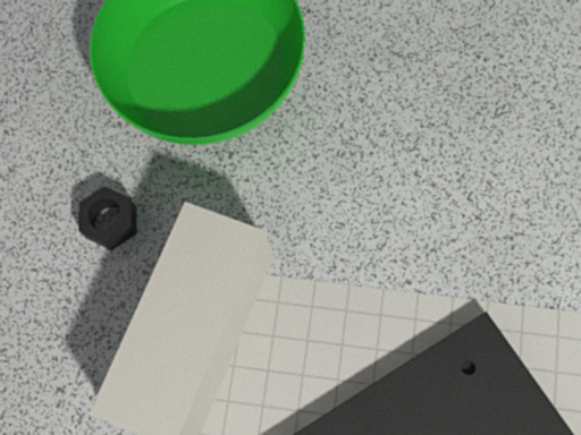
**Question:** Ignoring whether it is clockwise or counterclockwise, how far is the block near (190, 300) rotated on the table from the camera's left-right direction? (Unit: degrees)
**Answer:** 68

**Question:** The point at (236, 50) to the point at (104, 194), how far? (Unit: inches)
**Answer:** 5.1

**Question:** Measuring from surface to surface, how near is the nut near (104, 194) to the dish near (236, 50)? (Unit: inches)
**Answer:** 1.6

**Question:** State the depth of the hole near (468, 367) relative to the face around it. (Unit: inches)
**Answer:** 0.2

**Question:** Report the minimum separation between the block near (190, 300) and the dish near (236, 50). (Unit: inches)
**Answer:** 1.7

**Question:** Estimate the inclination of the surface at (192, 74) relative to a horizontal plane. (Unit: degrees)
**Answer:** 0

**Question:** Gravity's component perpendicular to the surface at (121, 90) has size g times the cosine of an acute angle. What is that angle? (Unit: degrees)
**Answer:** 55

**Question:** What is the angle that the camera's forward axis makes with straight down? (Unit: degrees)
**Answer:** 19

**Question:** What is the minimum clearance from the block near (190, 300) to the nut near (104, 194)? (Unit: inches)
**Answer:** 1.5

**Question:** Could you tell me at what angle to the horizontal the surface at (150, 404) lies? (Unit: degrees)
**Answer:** 0

